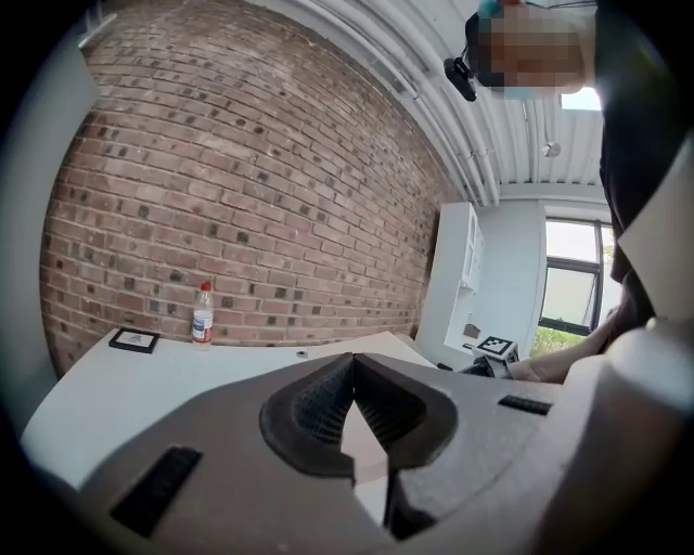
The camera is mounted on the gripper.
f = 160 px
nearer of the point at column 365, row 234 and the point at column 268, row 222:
point at column 268, row 222
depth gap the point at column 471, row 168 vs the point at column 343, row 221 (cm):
55.3
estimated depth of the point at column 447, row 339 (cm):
117.2
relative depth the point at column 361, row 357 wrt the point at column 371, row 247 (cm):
-80.2
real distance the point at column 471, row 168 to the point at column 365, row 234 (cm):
158.5
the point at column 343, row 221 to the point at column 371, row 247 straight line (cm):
23.3
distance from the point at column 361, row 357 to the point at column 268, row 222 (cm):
60.6
